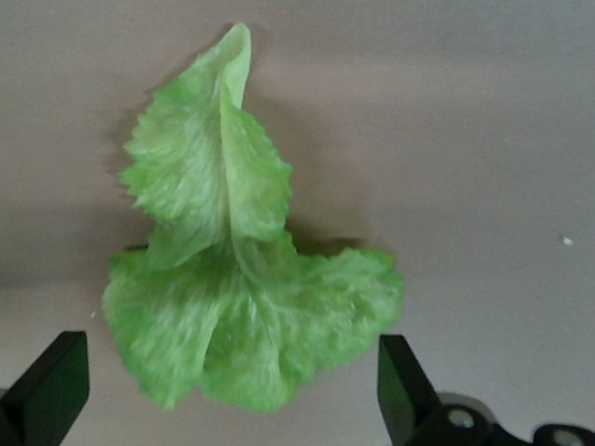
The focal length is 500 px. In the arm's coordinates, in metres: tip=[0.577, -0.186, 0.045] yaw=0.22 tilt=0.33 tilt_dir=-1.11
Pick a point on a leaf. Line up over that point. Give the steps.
Leaf: at (222, 241)
Spot straight below the gripper: (233, 276)
Gap right in the image ≈ -0.004 m
Gap up in the image ≈ 0.015 m
Image right, in the arm's axes = (cos(yaw), sin(yaw)) = (cos(0.22), sin(0.22)) = (0.976, 0.218)
Image up, in the arm's axes = (-sin(yaw), cos(yaw)) = (-0.218, 0.976)
Move = gap right × image right + gap up × image up = -0.004 × (0.976, 0.218) + 0.015 × (-0.218, 0.976) = (-0.007, 0.014) m
Goal = tip + move = (0.577, -0.186) + (-0.007, 0.014) = (0.570, -0.172) m
Distance to move = √((-0.007)² + 0.014²) = 0.016 m
Already lined up (within 0.02 m)? 0.016 < 0.02, so yes
